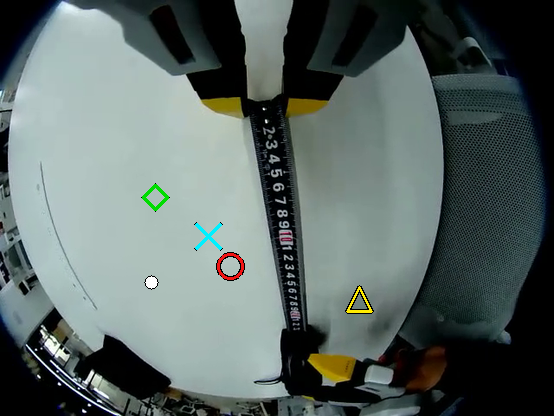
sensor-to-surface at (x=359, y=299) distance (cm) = 18.0
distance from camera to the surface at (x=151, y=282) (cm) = 16.4
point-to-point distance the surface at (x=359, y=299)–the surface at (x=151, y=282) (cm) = 24.5
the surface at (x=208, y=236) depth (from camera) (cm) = 14.9
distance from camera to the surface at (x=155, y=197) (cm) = 13.8
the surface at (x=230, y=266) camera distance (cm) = 15.8
